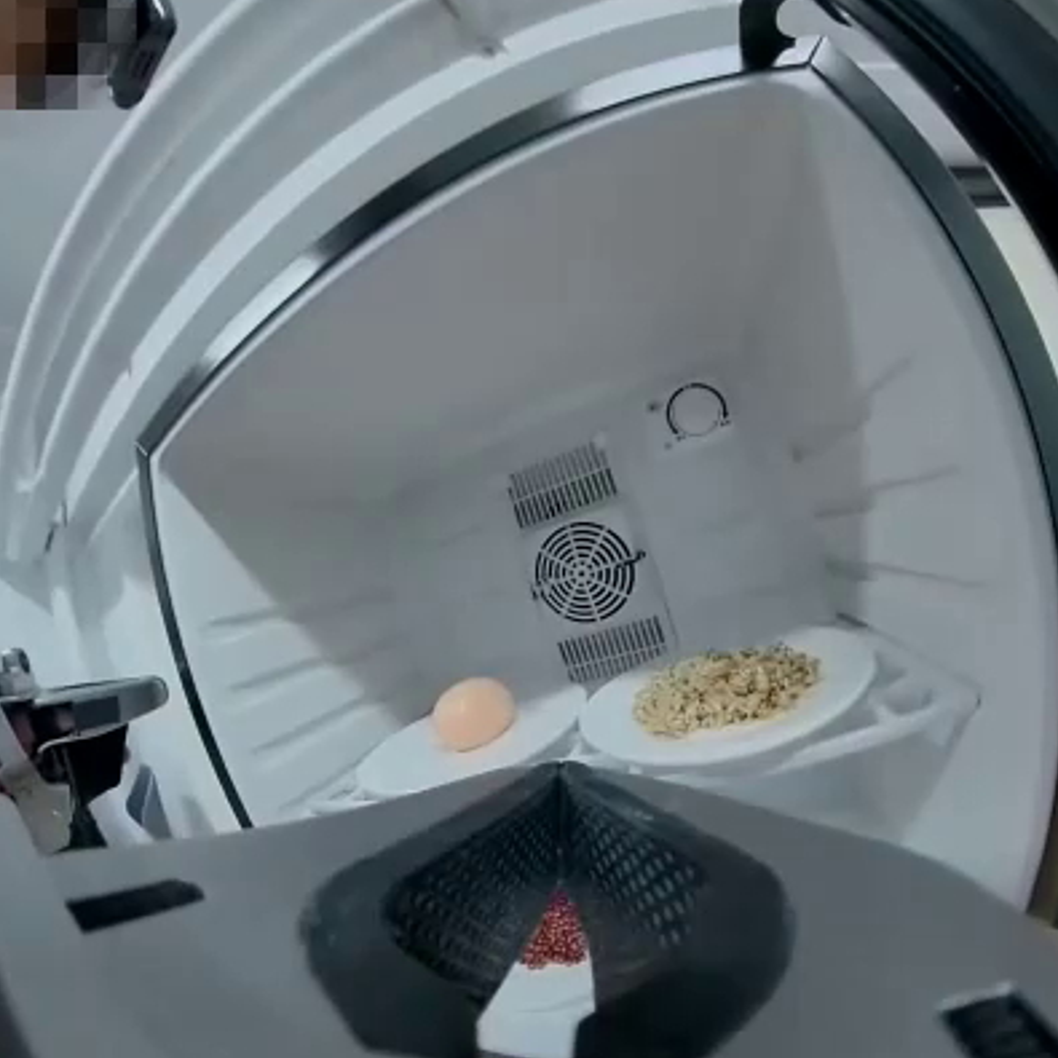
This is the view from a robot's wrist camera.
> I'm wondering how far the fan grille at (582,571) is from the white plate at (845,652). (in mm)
The distance is about 197 millimeters.
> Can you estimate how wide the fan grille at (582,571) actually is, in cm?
Maybe 8.1 centimeters.
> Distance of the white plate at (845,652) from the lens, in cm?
19.3 centimeters, roughly.
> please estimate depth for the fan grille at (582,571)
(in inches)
It's 12.8 inches away.
